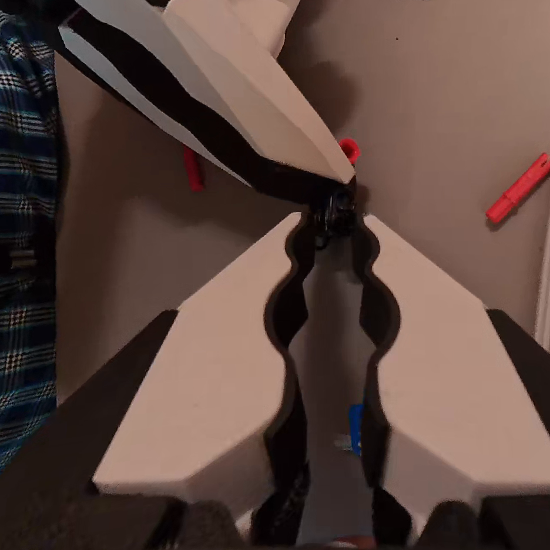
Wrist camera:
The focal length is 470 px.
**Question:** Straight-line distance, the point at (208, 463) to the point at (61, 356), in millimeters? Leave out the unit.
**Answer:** 206

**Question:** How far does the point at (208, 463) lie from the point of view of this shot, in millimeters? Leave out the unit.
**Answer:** 68

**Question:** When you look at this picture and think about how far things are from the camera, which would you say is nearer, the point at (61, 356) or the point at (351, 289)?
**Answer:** point at (351, 289)

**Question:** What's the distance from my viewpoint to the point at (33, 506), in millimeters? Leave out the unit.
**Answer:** 66

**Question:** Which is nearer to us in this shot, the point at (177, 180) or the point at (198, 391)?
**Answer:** point at (198, 391)

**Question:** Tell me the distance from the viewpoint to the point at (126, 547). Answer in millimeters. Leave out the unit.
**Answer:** 60

